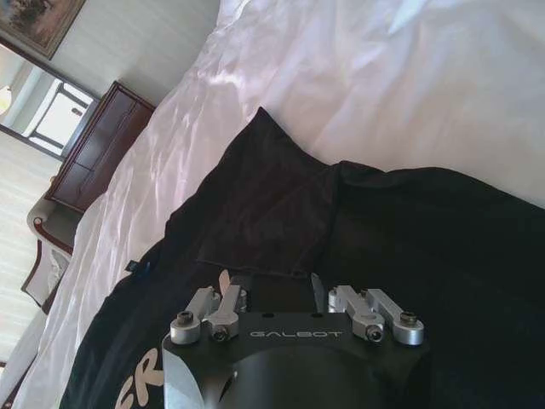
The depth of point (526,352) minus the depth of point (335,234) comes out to -100 mm.
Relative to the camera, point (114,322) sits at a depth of 413 mm.
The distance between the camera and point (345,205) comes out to 236 mm.
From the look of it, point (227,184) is 407 mm from the camera.
